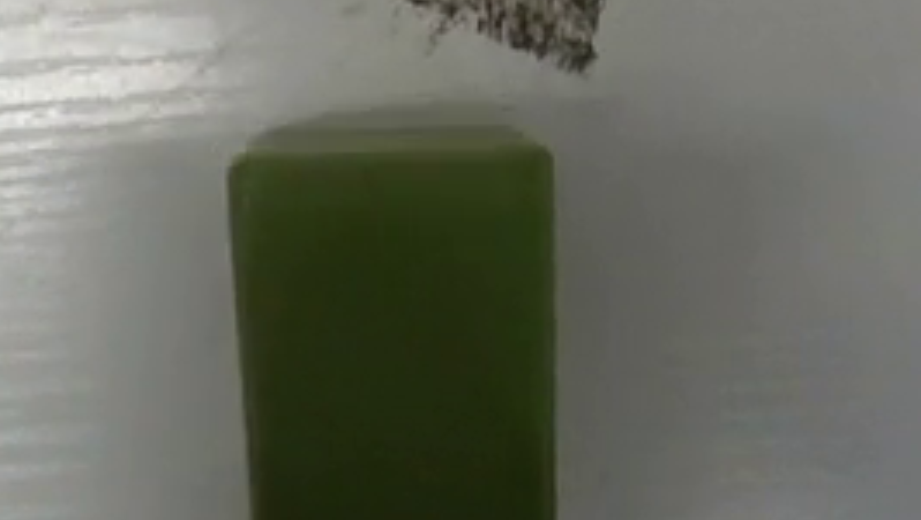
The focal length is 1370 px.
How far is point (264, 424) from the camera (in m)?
0.130
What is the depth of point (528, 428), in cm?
13.2
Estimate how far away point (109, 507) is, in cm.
16.2
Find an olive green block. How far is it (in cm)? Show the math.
Position in the image: (389, 247)
Edge pixels: (246, 434), (550, 431)
Size in pixels = √((550 - 246)² + (434 - 431)²) = 304 px
True size ≈ 2.9 cm
Distance from the camera = focal length · true size / size in pixels = 1370 · 2.9 / 304 = 13.1 cm
